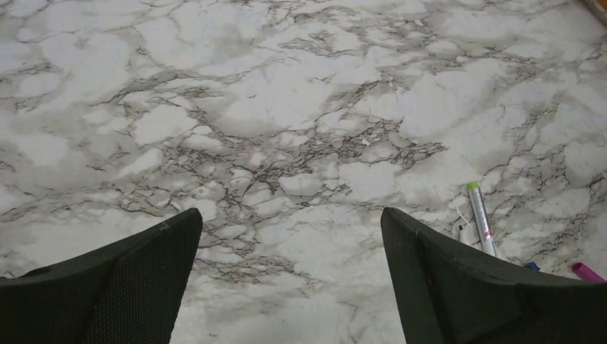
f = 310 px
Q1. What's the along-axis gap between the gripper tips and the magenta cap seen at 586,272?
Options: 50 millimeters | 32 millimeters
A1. 32 millimeters

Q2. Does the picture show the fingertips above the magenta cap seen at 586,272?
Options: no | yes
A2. yes

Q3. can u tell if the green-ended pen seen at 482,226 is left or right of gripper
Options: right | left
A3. right

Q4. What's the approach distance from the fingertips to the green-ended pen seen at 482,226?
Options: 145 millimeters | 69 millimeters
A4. 69 millimeters

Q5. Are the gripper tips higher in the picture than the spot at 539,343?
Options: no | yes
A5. yes

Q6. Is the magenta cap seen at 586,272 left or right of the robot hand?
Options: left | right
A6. right

